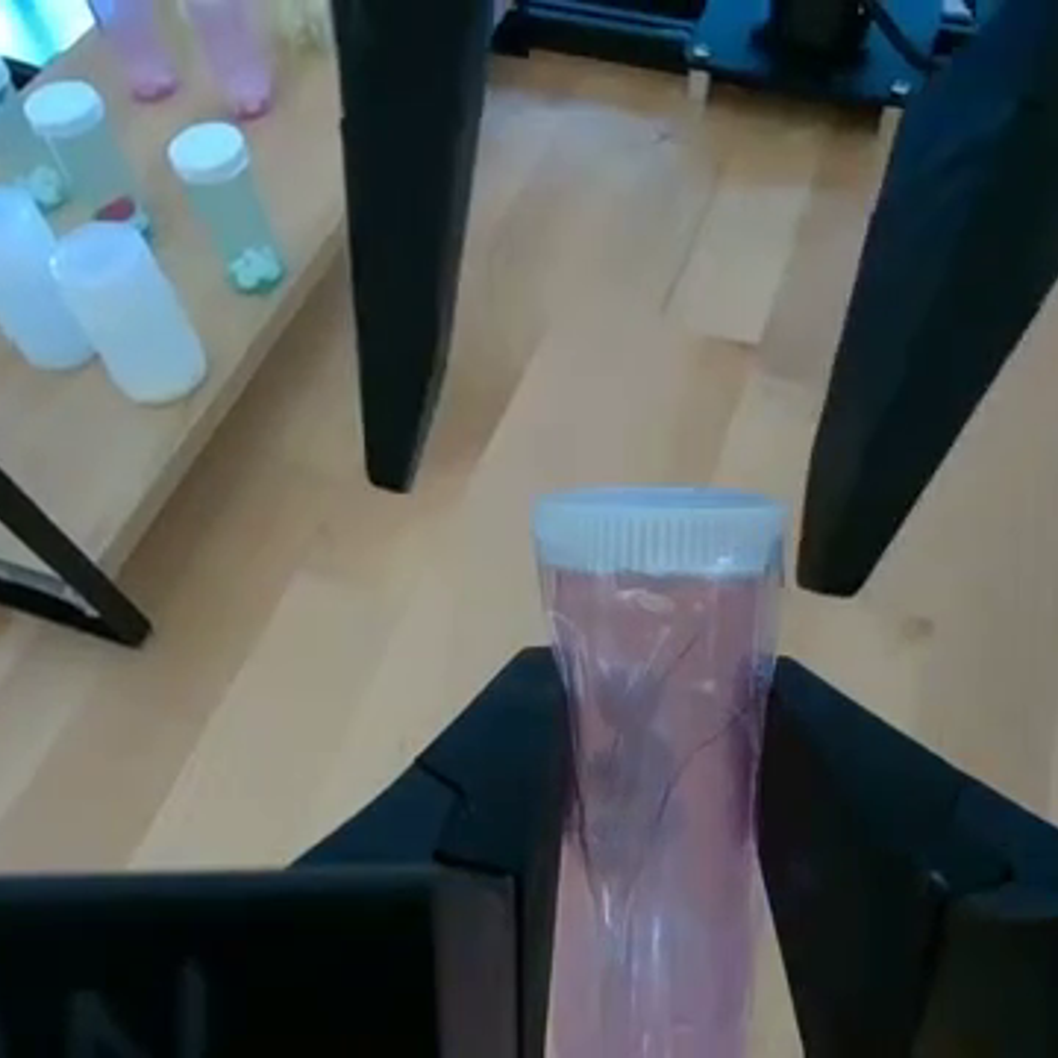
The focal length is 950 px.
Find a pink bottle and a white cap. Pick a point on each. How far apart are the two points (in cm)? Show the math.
Pink bottle: at (656, 556), depth ~ 9.3 cm
White cap: at (207, 151), depth ~ 33.8 cm
Offset across the image ~ 19.9 cm
Depth offset = 33.8 - 9.3 = 24.5 cm
Distance = sqrt(offset across the image**2 + depth offset**2) = sqrt(19.9**2 + 24.5**2) = 31.6 cm
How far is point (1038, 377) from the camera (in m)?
0.413
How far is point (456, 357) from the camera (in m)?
0.426
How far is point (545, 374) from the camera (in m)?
0.420
